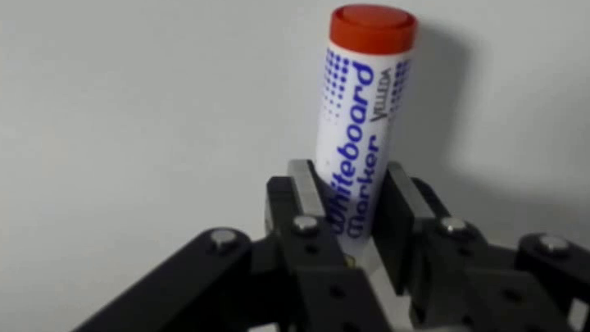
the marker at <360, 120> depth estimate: 0.145 meters.
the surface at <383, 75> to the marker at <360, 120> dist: 0.014 meters.
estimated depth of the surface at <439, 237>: 0.133 meters.
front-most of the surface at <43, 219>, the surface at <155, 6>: The surface at <155, 6>.
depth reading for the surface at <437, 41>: 0.166 meters.
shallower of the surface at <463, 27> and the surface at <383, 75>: The surface at <383, 75>.
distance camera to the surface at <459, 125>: 0.185 meters.
